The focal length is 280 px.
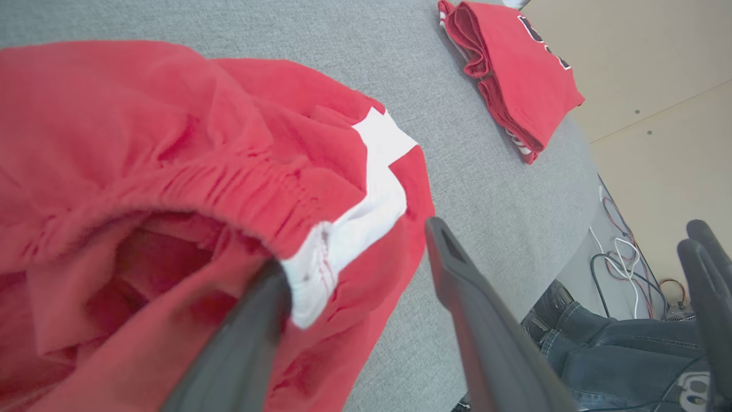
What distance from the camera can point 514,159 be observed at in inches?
11.47

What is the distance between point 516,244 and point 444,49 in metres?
0.207

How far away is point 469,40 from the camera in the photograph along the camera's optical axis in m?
0.264

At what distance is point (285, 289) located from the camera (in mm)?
82

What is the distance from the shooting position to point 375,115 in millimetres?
169

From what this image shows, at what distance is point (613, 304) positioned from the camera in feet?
3.416

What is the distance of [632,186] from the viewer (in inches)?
42.77

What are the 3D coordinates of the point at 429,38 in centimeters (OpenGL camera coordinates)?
(6.2, 17.7, -27.0)

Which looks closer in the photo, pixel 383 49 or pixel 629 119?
pixel 383 49

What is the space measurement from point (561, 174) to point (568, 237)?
79 millimetres

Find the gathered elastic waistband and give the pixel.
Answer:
[229,183]

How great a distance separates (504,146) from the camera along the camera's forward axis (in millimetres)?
285

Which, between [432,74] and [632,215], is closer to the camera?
[432,74]

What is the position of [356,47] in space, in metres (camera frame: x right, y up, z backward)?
(-0.008, 0.137, -0.220)

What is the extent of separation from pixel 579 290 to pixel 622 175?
52.5 cm

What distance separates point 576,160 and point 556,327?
57.8 centimetres

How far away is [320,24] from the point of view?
0.688 ft

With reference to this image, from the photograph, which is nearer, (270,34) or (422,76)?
(270,34)
